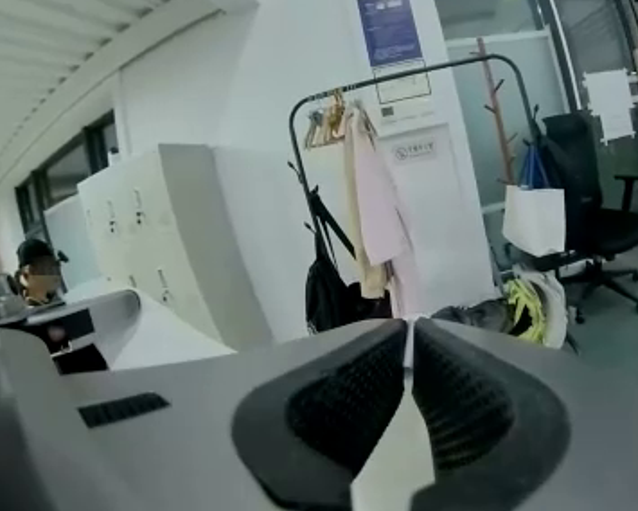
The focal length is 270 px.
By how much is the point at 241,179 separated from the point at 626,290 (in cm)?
255.7

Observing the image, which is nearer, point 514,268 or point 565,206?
point 565,206

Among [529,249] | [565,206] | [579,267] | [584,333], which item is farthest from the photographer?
[579,267]

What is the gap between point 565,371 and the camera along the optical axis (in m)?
0.06

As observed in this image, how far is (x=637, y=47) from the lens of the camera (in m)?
0.72

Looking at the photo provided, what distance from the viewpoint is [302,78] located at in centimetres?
140.1

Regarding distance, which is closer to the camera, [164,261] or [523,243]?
[523,243]

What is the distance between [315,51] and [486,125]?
48.63 inches

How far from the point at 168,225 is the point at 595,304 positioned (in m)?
2.59

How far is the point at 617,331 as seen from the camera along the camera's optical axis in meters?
0.96

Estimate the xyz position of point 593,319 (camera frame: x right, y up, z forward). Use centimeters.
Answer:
(158.1, -51.2, 113.2)

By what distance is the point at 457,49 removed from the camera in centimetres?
131.8

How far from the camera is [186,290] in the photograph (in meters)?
1.59

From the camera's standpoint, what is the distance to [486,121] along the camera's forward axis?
1436mm

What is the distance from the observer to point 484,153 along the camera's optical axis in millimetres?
1521

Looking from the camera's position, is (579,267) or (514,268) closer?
(514,268)

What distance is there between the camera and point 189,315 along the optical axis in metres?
1.65

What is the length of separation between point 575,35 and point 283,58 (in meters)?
2.20

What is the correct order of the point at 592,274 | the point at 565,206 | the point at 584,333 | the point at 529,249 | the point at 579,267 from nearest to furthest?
the point at 565,206, the point at 529,249, the point at 584,333, the point at 592,274, the point at 579,267

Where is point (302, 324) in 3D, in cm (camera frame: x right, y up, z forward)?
(-12.0, -48.0, 199.4)

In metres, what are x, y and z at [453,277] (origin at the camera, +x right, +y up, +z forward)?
(0.812, -0.169, 1.565)

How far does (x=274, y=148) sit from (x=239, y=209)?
0.46 m

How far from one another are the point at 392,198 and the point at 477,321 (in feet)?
2.48
